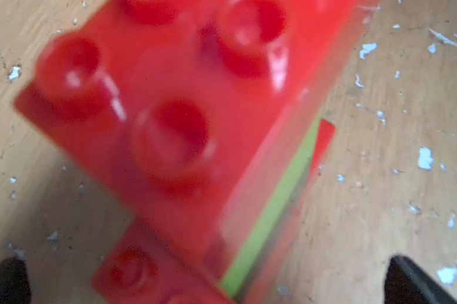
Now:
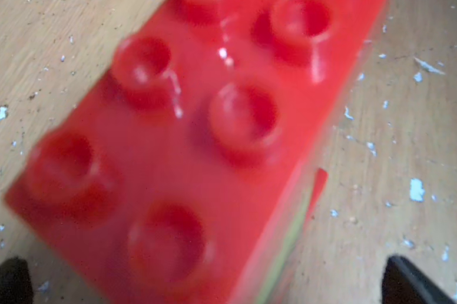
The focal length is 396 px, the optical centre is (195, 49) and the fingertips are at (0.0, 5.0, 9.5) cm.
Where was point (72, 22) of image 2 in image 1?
out of view
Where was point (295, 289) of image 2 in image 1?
[299, 247]
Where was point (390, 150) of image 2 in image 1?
[400, 119]
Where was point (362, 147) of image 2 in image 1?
[371, 115]
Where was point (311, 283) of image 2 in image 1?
[315, 243]
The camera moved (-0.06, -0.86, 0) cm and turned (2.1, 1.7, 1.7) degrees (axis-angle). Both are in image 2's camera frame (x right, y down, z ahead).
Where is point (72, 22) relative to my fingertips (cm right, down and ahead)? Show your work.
Same point in image 1: out of view, so can't triangulate
Depth ≈ 22.2 cm
Right of the camera = (x − centre x) × depth / focal length = (72 − 195) × 22.2 / 396 = -6.9 cm
Down from the camera = (y − centre y) × depth / focal length = (22 − 49) × 22.2 / 396 = -1.5 cm
From the fingertips = (right, down, depth) − fingertips = (-6.9, -1.5, 22.2) − (0.0, 5.0, 9.5) = (-6.9, -6.5, 12.7) cm
Between the fingers? no
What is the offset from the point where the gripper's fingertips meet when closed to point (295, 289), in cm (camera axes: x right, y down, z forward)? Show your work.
Same point in image 1: (299, 247)
Lens distortion: small, but non-square pixels can throw off triangulation
Depth ≈ 13.8 cm
Right of the camera ≈ 3.5 cm
Down from the camera ≈ 7.8 cm
From the fingertips = (right, down, depth) − fingertips = (3.5, 7.8, 13.8) − (0.0, 5.0, 9.5) = (3.5, 2.8, 4.3) cm
Between the fingers? no
